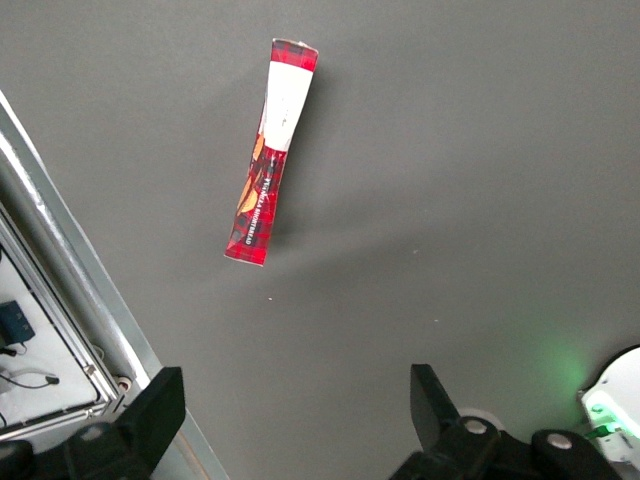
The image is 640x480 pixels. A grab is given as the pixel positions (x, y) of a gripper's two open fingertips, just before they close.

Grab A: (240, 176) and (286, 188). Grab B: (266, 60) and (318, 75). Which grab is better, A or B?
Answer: A

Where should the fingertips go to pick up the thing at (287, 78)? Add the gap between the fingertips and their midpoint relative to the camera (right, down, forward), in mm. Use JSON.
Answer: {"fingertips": [[242, 151], [295, 165]], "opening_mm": 54, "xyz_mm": [-54, -86, 385]}

